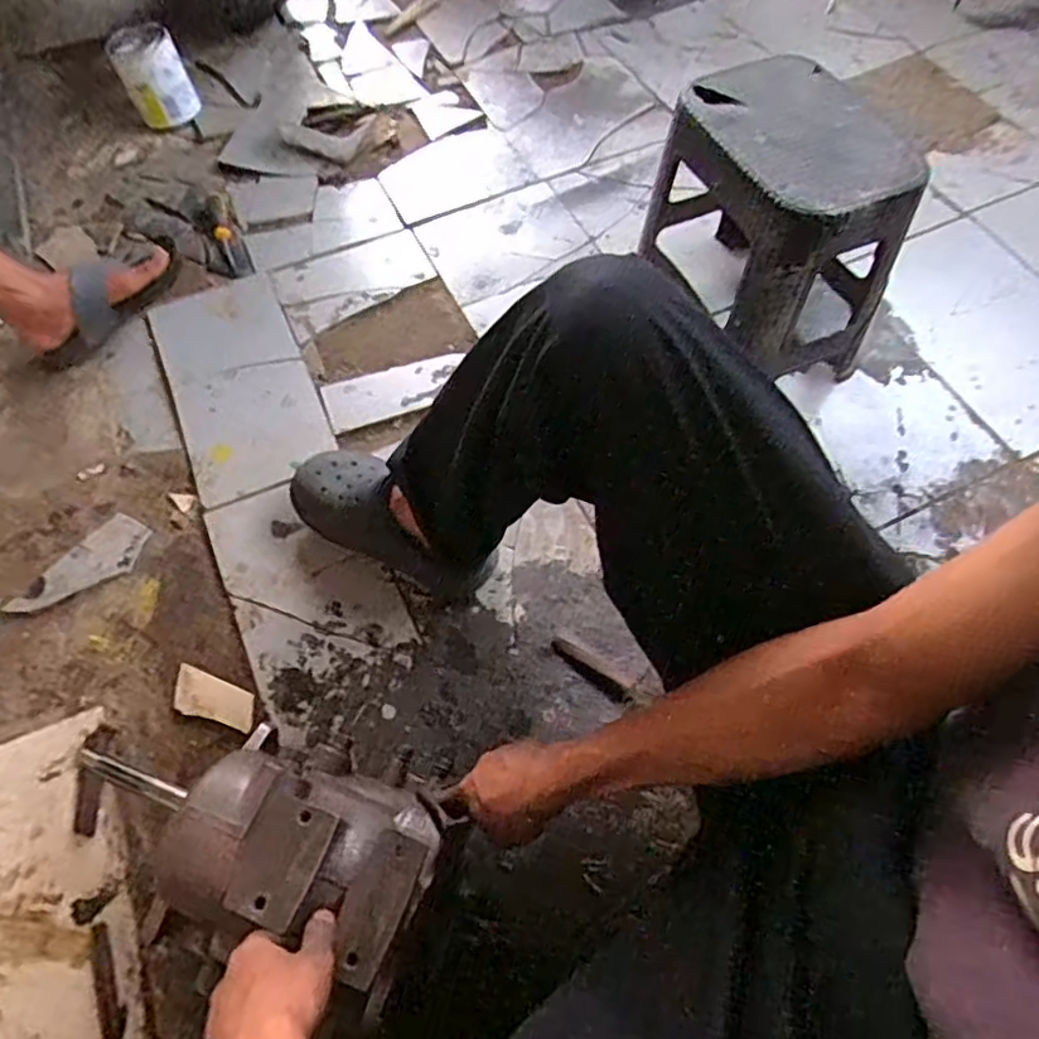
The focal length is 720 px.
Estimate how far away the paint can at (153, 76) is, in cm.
129.9
